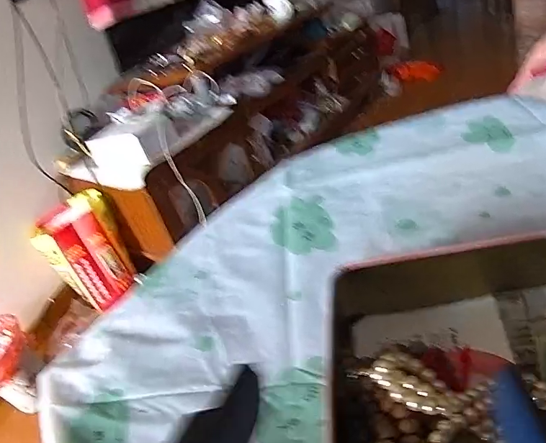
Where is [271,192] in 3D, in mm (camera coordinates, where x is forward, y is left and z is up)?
(365, 1, 24)

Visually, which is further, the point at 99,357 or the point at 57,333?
the point at 57,333

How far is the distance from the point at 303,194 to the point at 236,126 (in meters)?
1.062

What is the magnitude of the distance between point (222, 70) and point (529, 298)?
4.466 ft

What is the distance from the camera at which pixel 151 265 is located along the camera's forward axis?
1357mm

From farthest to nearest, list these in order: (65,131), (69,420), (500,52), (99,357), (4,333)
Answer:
1. (500,52)
2. (65,131)
3. (4,333)
4. (99,357)
5. (69,420)

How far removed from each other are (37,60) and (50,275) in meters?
0.677

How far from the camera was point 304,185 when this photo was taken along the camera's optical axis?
1.170 feet

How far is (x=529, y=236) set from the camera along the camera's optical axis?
19.1 centimetres

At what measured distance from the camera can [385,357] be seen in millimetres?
162

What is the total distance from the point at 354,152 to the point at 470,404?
10.53 inches

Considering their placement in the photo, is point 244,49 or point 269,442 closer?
point 269,442

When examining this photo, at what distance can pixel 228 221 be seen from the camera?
35.1 cm

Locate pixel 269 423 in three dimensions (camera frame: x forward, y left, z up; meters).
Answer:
(0.202, 0.005, -0.098)

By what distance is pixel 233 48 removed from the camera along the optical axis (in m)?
1.287

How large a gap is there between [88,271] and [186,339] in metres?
1.089

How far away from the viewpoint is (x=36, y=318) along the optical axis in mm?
1298

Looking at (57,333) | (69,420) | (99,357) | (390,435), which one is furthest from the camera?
(57,333)

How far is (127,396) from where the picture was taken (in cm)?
23.4

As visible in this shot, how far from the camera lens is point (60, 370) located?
0.907 feet

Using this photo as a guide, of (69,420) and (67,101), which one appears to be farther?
(67,101)

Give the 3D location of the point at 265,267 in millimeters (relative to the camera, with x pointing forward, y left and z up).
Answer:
(295, 5, -30)

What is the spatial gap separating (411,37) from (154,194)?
102.20 inches
